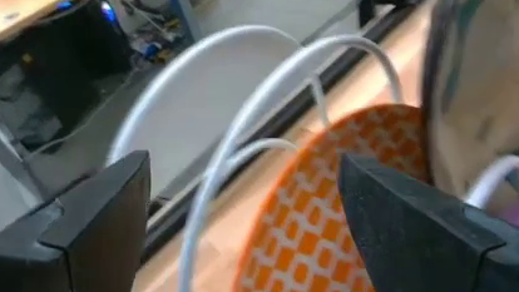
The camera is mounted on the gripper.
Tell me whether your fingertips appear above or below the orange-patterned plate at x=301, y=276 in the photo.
The fingertips appear above the orange-patterned plate at x=301, y=276 in the photo.
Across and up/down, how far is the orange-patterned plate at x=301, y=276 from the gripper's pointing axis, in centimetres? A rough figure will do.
The alignment correction needed for the orange-patterned plate at x=301, y=276 in the gripper's frame is 3 centimetres to the right and 9 centimetres down.
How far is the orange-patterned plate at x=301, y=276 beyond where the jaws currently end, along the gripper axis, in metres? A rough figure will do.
Ignoring sideways offset, the orange-patterned plate at x=301, y=276 is ahead of the fingertips along the gripper's pointing direction by 0.05 metres.
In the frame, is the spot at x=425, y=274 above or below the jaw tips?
The spot at x=425, y=274 appears below the jaw tips in the frame.
